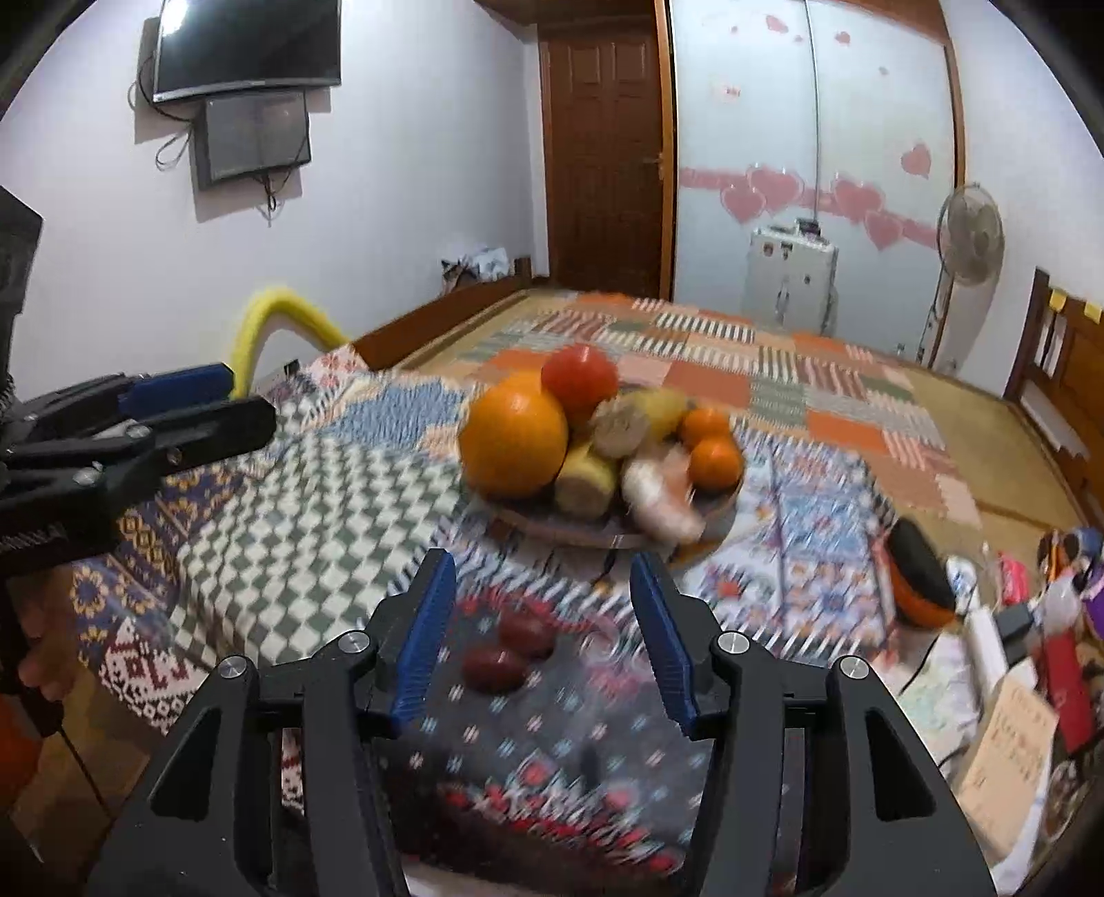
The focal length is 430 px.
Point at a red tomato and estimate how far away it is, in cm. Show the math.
Position in the image: (580, 375)
Edge pixels: (556, 397), (607, 356)
Size in the image = √((607 - 556)² + (397 - 356)²) = 65 px
Actual size ≈ 4.0 cm
Distance = focal length · actual size / size in the image = 430 · 4.0 / 65 = 26.5 cm
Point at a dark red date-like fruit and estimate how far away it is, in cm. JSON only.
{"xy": [492, 668], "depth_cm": 16.8}
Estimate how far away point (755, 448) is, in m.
0.320
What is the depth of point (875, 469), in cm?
56.7
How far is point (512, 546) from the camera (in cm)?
24.9
